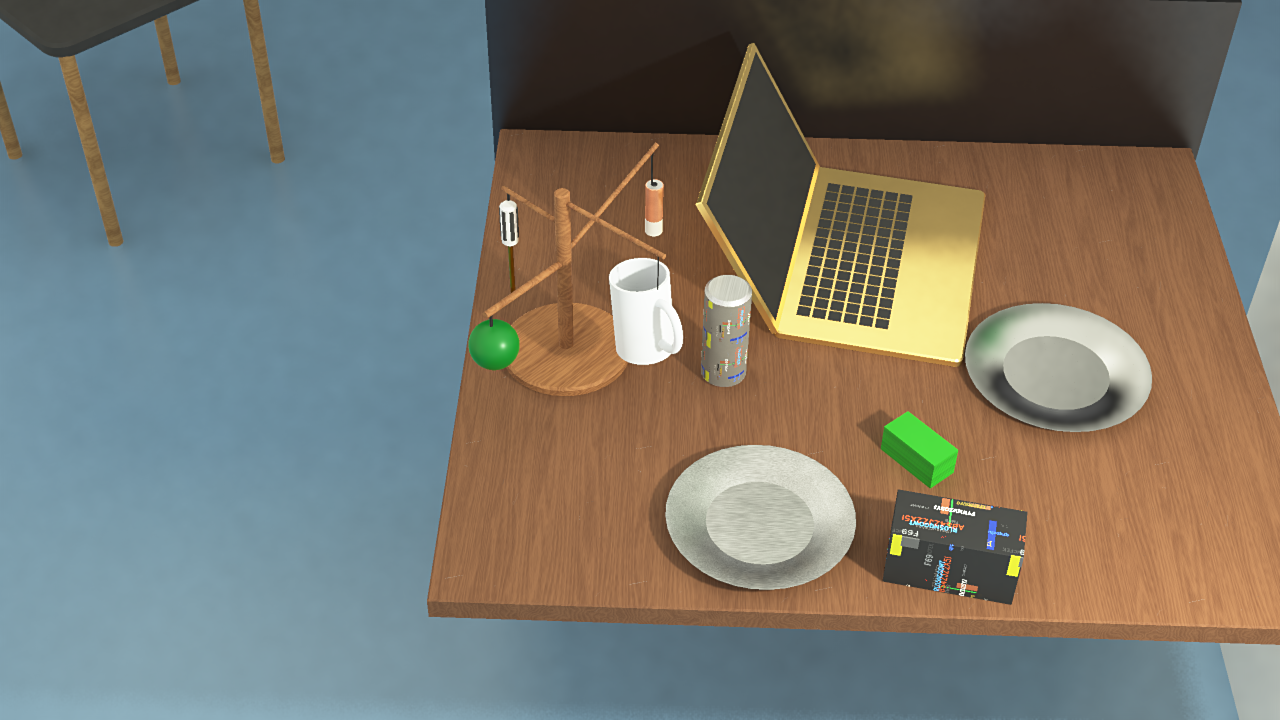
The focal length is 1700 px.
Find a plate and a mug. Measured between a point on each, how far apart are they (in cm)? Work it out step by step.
Plate: pixel (760, 517), depth: about 182.8 cm
Mug: pixel (643, 312), depth: about 183.5 cm
Difference in the image plane: about 25.4 cm
Depth difference = 183.5 - 182.8 = 0.7 cm
Total distance = sqrt(difference in the image plane^2 + depth difference^2) = sqrt(25.4^2 + 0.7^2) = 25.4 cm
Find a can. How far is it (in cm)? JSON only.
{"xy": [725, 330], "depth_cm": 190.8}
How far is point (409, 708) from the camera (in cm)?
251.9
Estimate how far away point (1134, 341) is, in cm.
201.6
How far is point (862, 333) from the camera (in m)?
2.03
